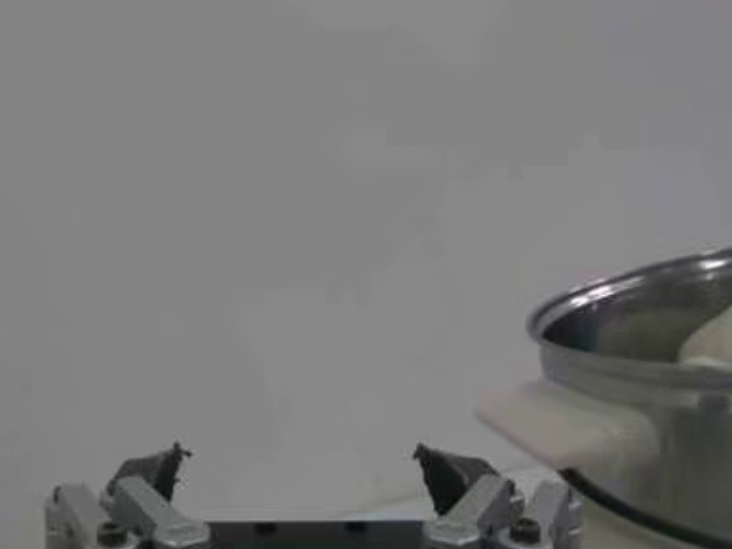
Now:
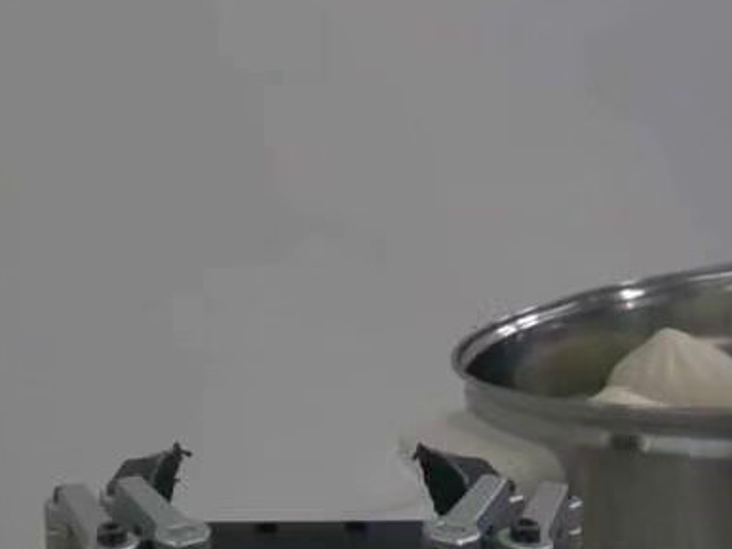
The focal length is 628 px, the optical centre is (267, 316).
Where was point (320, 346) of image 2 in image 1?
[373, 323]
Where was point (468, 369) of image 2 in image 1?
[545, 336]
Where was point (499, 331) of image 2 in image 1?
[572, 301]
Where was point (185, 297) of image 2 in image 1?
[239, 274]
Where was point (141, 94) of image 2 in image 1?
[196, 72]
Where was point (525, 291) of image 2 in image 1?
[581, 267]
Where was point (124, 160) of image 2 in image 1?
[179, 139]
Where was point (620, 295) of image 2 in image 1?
[698, 266]
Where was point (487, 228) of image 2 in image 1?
[542, 204]
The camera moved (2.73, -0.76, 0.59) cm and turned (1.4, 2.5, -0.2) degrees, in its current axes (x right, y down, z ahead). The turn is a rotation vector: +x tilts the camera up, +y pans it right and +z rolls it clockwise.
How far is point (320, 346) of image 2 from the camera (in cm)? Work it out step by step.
Same point in image 1: (373, 323)
Lens distortion: small
Corrected for the turn = (373, 323) rotated by (-1.4, -2.5, 0.2) degrees = (345, 339)
Disparity in x = 345 - 320 = 25 px
Pixels from centre = 345 - 267 = 78 px
Depth = (focal length * move right - pixels from centre * move ahead) / disparity = (628 * 2.73 - 78 * 0.59) / 25 = (1714.44 - 46.02) / 25 = 1668.42 / 25 = 66.7 cm
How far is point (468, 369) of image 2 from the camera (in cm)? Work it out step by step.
Same point in image 1: (545, 336)
Lens distortion: small
Corrected for the turn = (545, 336) rotated by (-1.4, -2.5, 0.2) degrees = (513, 352)
Disparity in x = 513 - 468 = 45 px
Pixels from centre = 513 - 267 = 246 px
Depth = (focal length * move right - pixels from centre * move ahead) / disparity = (628 * 2.73 - 246 * 0.59) / 45 = (1714.44 - 145.14) / 45 = 1569.3 / 45 = 34.9 cm
